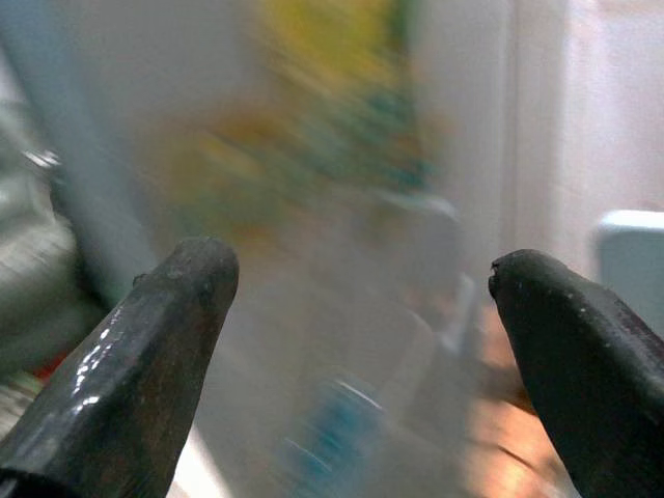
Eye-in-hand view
Tell me the distance from the camera to pixel (149, 280). Use cm. Use a full sentence.
Answer: Pixel (149, 280) sits 7.2 cm from the camera.
Tell me the distance from the camera to pixel (121, 315). Use cm. Use a full sentence.
Answer: Pixel (121, 315) sits 6.6 cm from the camera.
Tell me the distance from the camera to pixel (537, 397). Use cm. Use a full sentence.
Answer: Pixel (537, 397) sits 8.1 cm from the camera.
Tell me the distance from the camera to pixel (525, 298). Use cm. Use a full sentence.
Answer: Pixel (525, 298) sits 8.6 cm from the camera.
Tell me the distance from the camera to pixel (143, 321). Use cm. Use a full sentence.
Answer: Pixel (143, 321) sits 6.6 cm from the camera.
